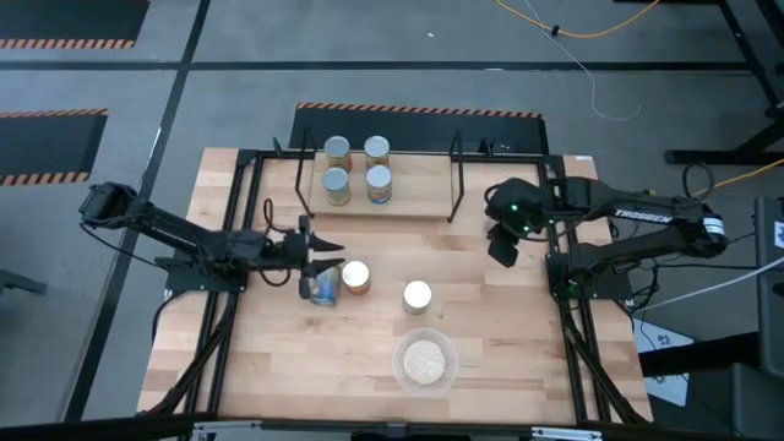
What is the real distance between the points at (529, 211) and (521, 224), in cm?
7.2
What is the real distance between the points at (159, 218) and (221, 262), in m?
0.142
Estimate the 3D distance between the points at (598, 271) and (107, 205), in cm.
104.7
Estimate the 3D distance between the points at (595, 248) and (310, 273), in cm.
64.7
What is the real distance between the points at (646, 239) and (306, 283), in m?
0.702
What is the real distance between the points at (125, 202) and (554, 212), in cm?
82.3
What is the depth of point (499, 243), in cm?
79.7
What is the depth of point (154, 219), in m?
0.748
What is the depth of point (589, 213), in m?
0.682
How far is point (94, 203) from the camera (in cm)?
73.4
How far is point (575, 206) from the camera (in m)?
0.671
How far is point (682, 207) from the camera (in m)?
0.664
